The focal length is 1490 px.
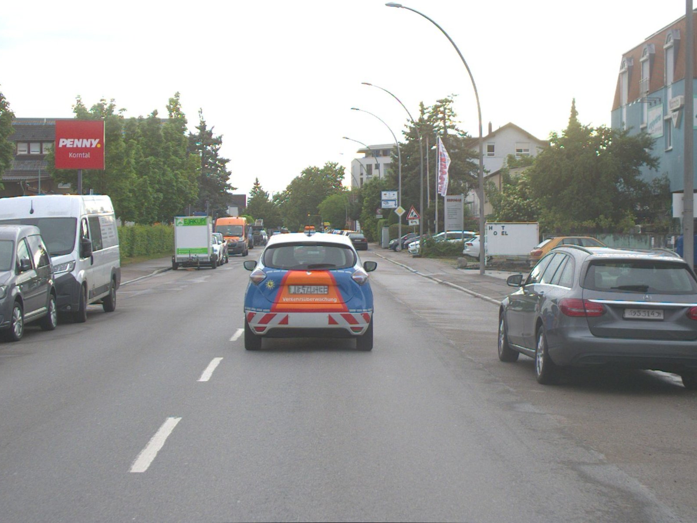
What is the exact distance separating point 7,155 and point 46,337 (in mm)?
25963

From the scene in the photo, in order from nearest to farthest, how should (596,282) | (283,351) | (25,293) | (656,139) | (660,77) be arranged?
(596,282) < (283,351) < (25,293) < (656,139) < (660,77)

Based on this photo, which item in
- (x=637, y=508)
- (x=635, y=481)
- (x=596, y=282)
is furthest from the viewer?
(x=596, y=282)

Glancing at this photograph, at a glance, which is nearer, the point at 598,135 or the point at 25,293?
the point at 25,293

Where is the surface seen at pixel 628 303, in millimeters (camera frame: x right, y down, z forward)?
(2750, 409, 14681)

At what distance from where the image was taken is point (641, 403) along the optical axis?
1429cm

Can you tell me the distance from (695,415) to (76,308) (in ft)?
52.7

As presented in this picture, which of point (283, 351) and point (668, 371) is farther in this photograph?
point (283, 351)

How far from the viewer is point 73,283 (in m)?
27.2

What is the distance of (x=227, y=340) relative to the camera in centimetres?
2139

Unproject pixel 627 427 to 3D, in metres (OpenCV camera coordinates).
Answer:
(2.29, 1.35, 12.28)

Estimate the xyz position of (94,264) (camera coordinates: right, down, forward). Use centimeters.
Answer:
(-473, 6, 2777)

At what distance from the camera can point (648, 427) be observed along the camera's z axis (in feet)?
40.3

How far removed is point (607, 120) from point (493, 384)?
53577mm

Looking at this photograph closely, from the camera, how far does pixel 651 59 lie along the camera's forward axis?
7626 cm

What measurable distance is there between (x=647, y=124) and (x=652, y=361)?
5339 cm

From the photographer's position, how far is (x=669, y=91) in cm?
7044

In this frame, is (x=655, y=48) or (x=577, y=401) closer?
(x=577, y=401)

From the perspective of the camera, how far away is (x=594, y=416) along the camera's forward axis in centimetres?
1286

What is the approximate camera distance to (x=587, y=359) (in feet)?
48.6

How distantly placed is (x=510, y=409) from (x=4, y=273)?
11.8 m

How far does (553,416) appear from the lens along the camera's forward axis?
504 inches

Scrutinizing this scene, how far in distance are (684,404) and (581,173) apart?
5279 cm
